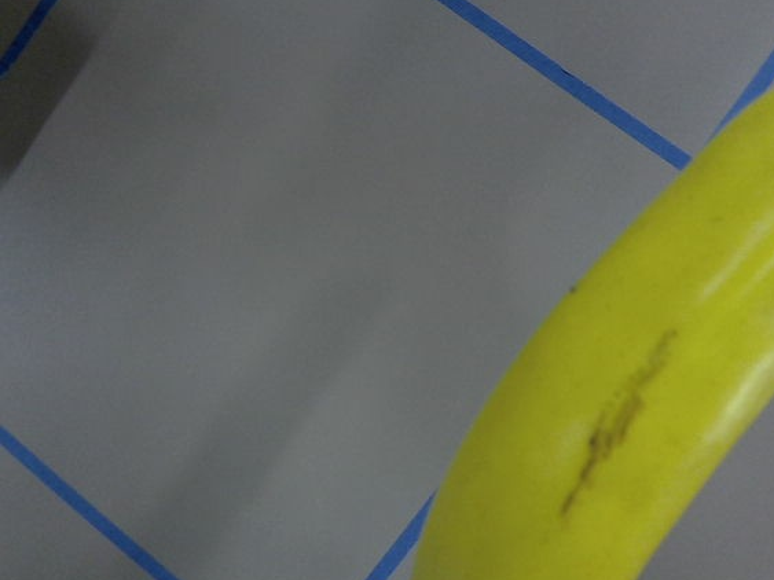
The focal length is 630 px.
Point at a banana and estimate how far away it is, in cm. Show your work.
Pixel: (646, 374)
Edges: (580, 280), (754, 417)
Size in the image = √((754 - 580)² + (417 - 280)²) = 221 px
Physical size ≈ 3.6 cm
Distance from the camera = focal length · physical size / size in the image = 630 · 3.6 / 221 = 10.3 cm
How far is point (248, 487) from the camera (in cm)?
39.8
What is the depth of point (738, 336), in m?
0.098
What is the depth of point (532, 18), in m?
0.379
